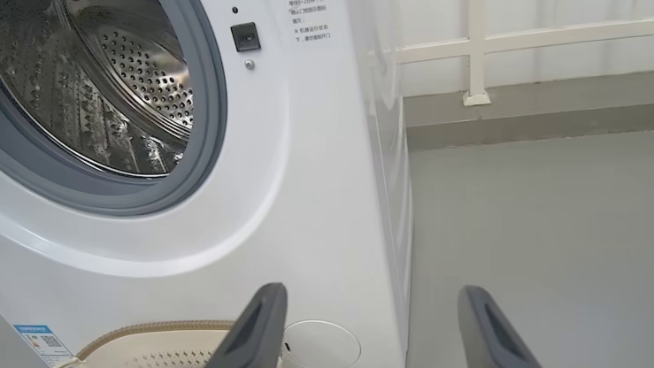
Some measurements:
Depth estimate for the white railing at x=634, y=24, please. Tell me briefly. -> About 99.2 centimeters.
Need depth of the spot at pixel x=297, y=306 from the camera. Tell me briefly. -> Depth: 51.1 centimeters.
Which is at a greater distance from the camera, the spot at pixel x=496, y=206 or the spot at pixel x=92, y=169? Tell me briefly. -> That's the spot at pixel x=496, y=206.
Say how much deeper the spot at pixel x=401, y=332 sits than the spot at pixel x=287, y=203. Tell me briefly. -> 8.0 centimeters farther.
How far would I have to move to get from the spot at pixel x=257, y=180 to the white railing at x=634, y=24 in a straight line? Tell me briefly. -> Close to 102.3 centimeters.
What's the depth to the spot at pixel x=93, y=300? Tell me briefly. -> It's roughly 57.0 centimeters from the lens.
